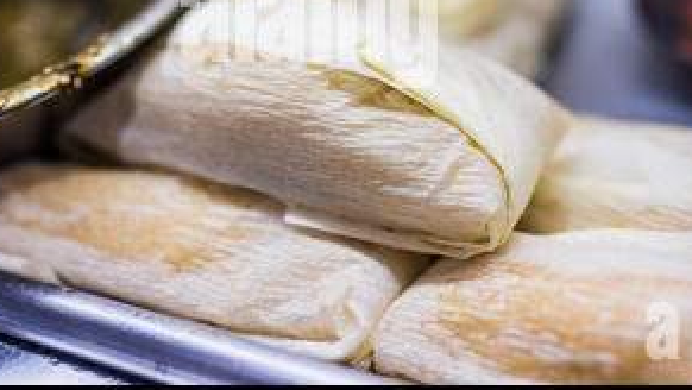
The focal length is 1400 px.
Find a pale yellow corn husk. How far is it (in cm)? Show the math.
Location: (336, 122)
Endpoints: (122, 79), (540, 165)
Size in the image = sqrt((540 - 122)^2 + (165 - 79)^2) = 427 px
Real size ≈ 11.5 cm
Distance = focal length * real size / size in the image = 1400 * 11.5 / 427 = 37.7 cm
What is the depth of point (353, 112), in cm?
37.1
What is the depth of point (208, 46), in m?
0.397
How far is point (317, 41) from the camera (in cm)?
37.9
